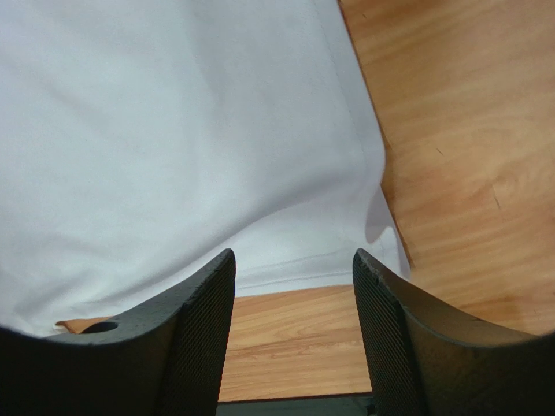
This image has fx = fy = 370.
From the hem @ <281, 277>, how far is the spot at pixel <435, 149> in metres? 0.137 meters
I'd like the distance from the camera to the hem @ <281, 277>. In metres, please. 0.264 meters
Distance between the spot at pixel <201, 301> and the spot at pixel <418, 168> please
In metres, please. 0.141 meters
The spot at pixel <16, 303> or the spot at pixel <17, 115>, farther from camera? the spot at pixel <16, 303>
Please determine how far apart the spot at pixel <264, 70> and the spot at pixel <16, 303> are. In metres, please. 0.390 meters
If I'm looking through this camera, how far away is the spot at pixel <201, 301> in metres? 0.095 meters
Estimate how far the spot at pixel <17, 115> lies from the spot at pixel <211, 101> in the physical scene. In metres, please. 0.152 meters
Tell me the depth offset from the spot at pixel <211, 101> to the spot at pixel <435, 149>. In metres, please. -0.028 meters
